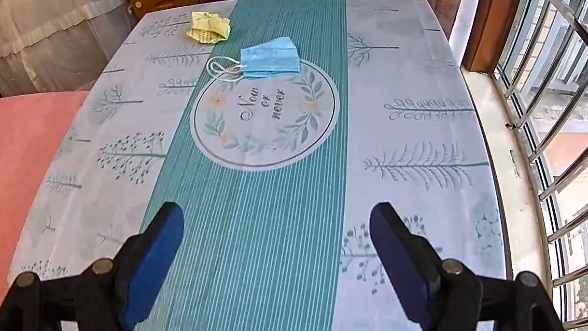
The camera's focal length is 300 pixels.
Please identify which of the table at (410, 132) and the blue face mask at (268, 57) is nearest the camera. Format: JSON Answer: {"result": "table"}
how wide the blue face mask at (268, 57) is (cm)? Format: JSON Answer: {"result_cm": 4.7}
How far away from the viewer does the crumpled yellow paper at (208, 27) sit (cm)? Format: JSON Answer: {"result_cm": 48.2}
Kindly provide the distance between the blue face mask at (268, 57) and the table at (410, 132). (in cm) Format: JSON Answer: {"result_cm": 22.6}
